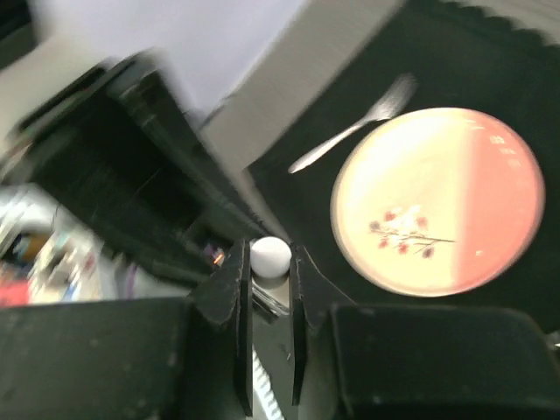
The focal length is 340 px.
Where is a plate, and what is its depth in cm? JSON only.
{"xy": [438, 200], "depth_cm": 36.5}
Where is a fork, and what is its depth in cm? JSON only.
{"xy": [399, 92], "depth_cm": 43.3}
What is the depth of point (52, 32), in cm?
51.4
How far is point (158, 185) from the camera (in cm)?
17.4
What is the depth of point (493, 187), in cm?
33.6
